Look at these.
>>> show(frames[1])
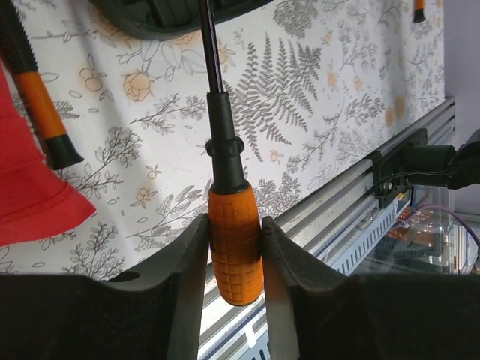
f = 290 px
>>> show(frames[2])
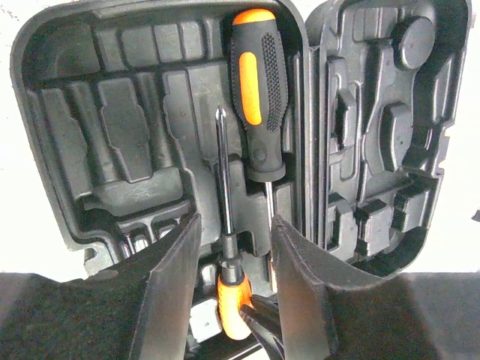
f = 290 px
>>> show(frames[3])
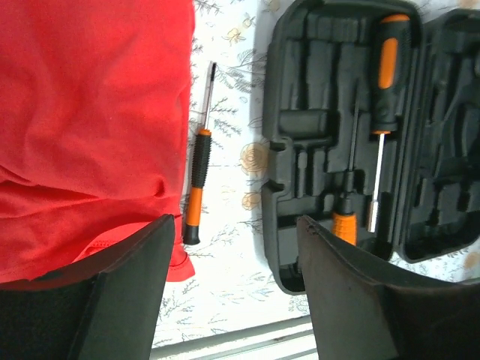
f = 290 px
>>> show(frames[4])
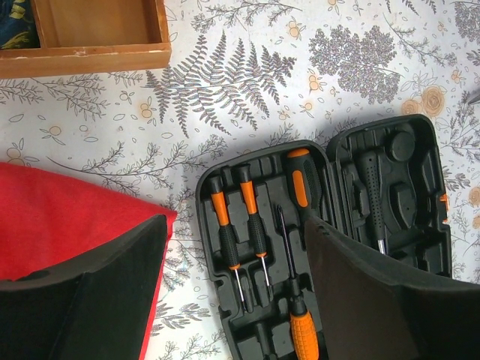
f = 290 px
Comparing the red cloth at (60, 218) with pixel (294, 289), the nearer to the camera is the red cloth at (60, 218).
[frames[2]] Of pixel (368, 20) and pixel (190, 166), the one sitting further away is pixel (368, 20).
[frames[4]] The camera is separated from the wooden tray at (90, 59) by 217 millimetres.
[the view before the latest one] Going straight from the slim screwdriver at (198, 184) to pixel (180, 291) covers 104 millimetres.
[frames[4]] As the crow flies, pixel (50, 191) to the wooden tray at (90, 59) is 112 millimetres.
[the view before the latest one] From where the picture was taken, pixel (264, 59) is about 236 millimetres away.
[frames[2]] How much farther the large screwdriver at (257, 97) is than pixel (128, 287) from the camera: 99 millimetres.
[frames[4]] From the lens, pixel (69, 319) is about 65 millimetres away.
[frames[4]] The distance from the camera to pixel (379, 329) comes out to 70 millimetres.
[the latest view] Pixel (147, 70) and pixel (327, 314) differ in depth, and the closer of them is pixel (327, 314).
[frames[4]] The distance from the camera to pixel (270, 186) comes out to 295 millimetres.
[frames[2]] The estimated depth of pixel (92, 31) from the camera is 135 millimetres.
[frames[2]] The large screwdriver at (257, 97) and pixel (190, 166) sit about 53 millimetres from each other.
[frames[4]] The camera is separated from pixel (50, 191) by 237 millimetres.
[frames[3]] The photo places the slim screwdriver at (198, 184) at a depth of 231 millimetres.
